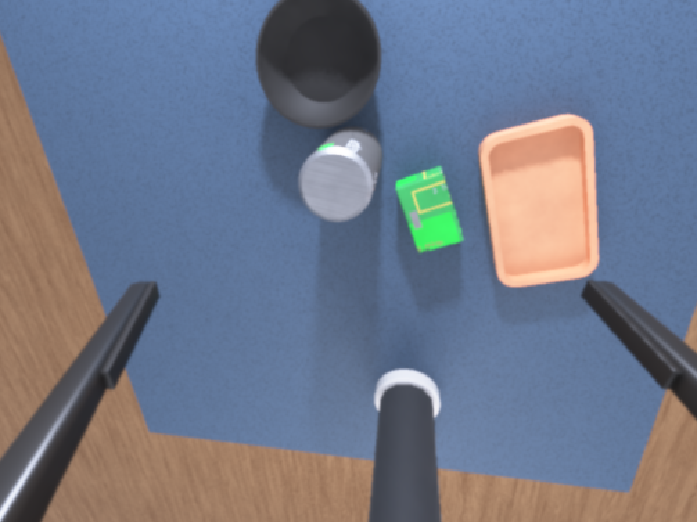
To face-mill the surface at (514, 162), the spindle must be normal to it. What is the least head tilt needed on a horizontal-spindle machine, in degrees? 90°
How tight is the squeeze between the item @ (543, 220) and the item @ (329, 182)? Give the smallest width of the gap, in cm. 9.8 cm
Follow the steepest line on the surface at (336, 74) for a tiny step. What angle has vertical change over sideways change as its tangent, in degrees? 0°
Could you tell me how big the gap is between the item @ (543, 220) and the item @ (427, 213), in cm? 3.0 cm
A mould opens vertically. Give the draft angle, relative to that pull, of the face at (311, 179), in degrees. 89°
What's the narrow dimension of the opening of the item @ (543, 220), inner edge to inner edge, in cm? 8.3 cm
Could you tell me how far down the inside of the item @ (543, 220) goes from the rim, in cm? 1.3 cm
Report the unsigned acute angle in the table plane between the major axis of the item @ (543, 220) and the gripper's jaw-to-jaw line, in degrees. 72°
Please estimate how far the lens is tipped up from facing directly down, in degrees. 27°
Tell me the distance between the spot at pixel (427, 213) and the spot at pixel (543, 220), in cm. 12.4 cm
